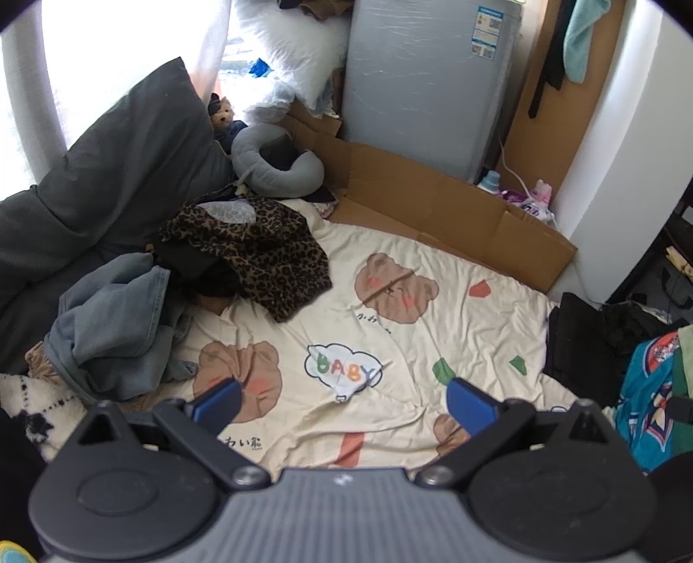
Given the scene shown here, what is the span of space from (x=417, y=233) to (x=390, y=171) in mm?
212

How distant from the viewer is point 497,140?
89.3cm

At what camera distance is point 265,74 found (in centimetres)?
86.3

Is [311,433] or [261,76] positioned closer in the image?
[311,433]

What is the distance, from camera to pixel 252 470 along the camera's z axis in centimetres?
6.1

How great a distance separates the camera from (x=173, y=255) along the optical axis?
1.996 feet

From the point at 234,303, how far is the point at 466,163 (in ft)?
2.394

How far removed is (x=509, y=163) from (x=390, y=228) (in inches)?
19.65

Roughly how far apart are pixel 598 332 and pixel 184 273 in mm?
1090

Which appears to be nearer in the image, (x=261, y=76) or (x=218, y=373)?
(x=218, y=373)

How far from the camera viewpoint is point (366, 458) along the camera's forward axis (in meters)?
0.525

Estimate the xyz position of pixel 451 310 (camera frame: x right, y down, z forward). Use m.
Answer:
(0.263, 0.030, 0.759)

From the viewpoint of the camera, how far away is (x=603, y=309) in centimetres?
73.1

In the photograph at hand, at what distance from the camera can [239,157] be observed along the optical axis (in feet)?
2.581

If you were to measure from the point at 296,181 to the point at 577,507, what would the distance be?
3.013 ft

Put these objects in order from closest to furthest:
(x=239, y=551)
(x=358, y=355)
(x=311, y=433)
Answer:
(x=239, y=551) < (x=311, y=433) < (x=358, y=355)

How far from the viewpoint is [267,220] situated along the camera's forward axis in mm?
720

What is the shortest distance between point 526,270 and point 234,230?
79.0cm

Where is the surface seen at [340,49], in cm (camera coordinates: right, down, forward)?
(-1.3, -72.6, 71.1)

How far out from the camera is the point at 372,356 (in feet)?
2.174

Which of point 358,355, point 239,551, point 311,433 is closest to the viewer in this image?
point 239,551

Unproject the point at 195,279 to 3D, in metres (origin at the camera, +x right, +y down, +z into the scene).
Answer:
(-0.309, -0.039, 0.600)

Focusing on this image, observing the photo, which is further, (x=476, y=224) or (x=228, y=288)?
(x=476, y=224)
